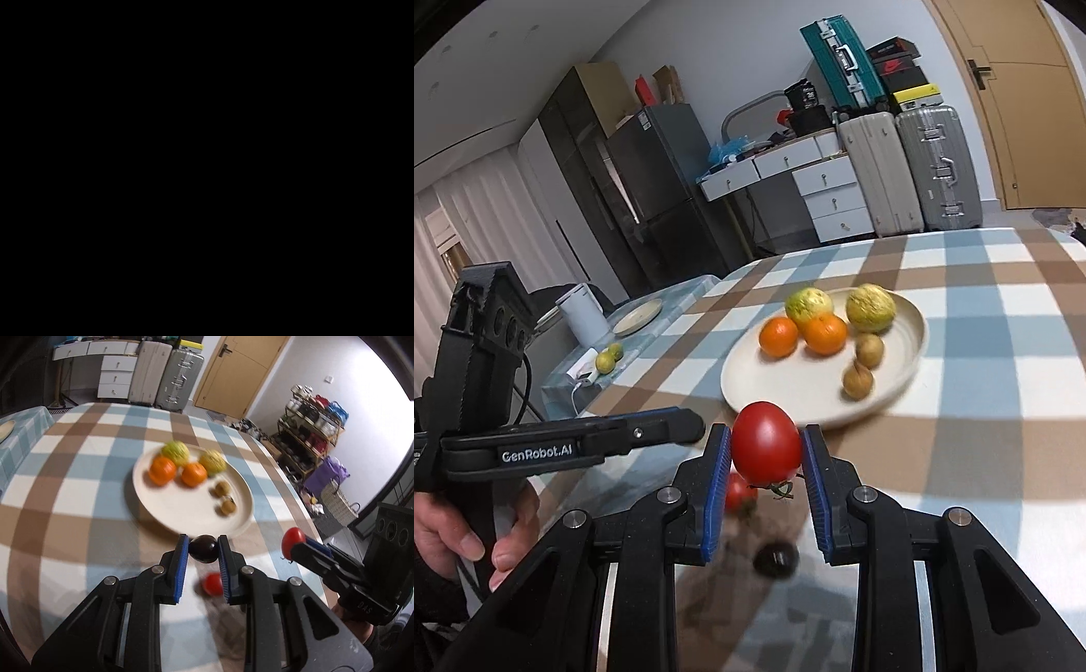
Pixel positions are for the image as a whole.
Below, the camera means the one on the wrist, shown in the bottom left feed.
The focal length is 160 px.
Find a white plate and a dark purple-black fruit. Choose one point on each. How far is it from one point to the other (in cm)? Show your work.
White plate: at (181, 514), depth ≈ 22.2 cm
Dark purple-black fruit: at (203, 549), depth ≈ 11.7 cm
Offset in the image plane ≈ 3.4 cm
Depth offset = 22.2 - 11.7 = 10.5 cm
Distance = √(offset in the image plane² + depth offset²) = √(3.4² + 10.5²) = 11.0 cm
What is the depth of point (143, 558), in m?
0.165
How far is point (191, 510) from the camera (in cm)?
23.4
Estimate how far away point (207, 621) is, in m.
0.141
